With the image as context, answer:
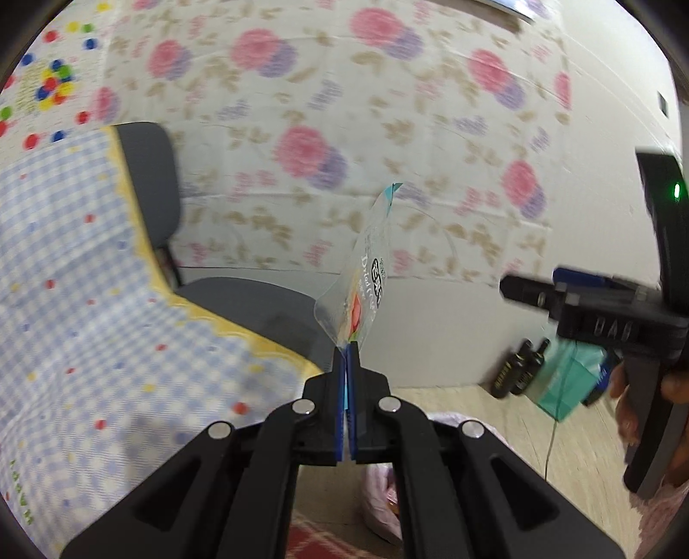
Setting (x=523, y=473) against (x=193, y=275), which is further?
(x=193, y=275)

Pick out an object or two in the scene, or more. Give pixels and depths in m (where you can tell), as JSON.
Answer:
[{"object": "blue checked cloth", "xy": [86, 301]}, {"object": "clear dried-mango pouch", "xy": [365, 275]}, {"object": "grey chair", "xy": [241, 296], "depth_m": 0.409}]

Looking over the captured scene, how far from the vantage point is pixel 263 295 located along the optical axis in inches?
16.21

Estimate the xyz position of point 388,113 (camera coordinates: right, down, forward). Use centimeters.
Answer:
(8.9, -34.8, 43.5)

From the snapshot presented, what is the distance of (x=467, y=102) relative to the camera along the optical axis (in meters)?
0.41

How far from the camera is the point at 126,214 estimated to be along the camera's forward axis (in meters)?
0.34

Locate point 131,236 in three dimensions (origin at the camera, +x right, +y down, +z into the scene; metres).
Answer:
(-0.377, -0.096, 0.354)

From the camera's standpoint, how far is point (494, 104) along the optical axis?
1.302 feet

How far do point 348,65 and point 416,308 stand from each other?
0.59 meters

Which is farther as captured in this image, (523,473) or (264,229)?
(264,229)

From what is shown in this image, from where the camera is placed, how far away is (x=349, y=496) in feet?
1.66

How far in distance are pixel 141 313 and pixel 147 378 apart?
179 millimetres

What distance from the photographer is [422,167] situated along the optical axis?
48.9 cm

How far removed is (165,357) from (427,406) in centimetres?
74.7

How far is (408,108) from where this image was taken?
16.76 inches

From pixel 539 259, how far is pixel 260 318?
27.30 inches

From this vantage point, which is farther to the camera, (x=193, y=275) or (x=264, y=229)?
(x=193, y=275)

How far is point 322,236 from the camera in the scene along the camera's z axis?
574 millimetres
